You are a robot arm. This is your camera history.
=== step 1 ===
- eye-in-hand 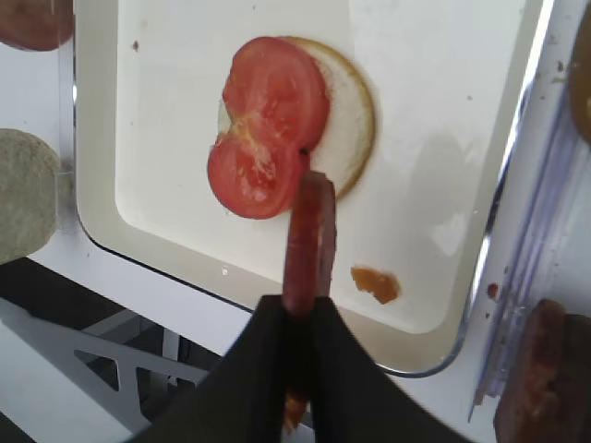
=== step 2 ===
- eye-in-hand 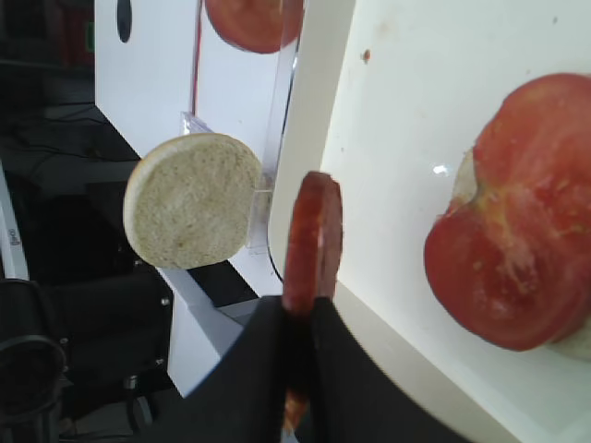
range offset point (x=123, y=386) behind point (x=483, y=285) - 29.3 centimeters.
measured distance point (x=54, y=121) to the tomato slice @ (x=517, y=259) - 278.2 centimeters.
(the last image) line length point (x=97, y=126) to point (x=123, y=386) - 247.2 centimeters.
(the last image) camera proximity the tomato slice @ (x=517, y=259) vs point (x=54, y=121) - The tomato slice @ (x=517, y=259).
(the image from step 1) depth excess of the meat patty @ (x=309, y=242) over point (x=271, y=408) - 2.5 centimeters.
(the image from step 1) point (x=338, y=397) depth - 7.4 centimeters.
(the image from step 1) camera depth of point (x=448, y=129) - 20.2 centimeters.
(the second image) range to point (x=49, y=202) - 159.6 centimeters.
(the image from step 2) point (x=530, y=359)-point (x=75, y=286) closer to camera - Point (x=530, y=359).
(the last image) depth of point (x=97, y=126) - 262.2 centimeters.
